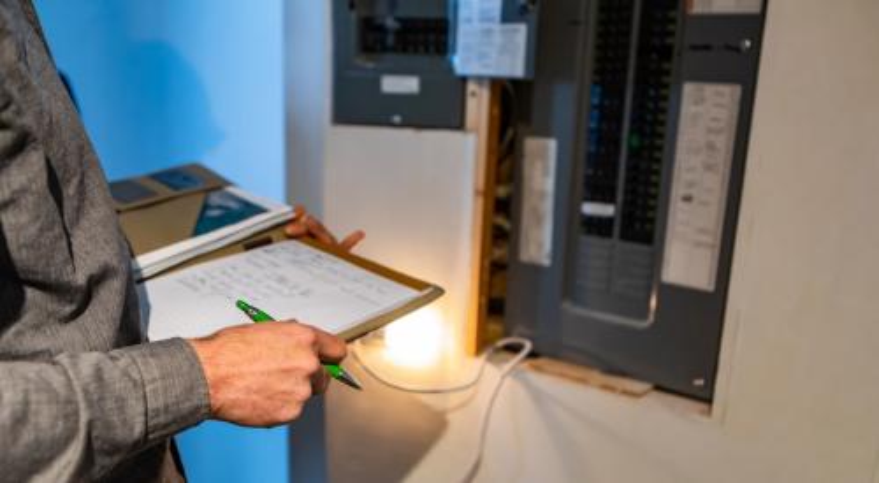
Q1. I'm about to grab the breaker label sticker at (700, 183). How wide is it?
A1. 7 centimetres wide.

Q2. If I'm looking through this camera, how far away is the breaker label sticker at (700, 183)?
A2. About 120 centimetres.

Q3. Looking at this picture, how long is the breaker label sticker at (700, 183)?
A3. Approximately 24 centimetres.

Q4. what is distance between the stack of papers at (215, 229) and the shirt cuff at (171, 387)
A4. Best guess: 34 centimetres.

